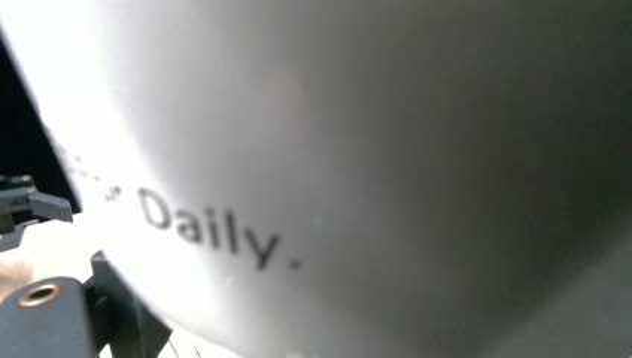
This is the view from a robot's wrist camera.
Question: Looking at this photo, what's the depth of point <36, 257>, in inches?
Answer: approximately 14.7 inches

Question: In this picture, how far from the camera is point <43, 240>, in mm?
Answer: approximately 393 millimetres

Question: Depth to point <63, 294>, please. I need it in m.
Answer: approximately 0.062 metres

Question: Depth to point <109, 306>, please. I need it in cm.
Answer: approximately 6.6 centimetres

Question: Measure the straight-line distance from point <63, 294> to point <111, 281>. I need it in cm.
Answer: approximately 0.8 centimetres

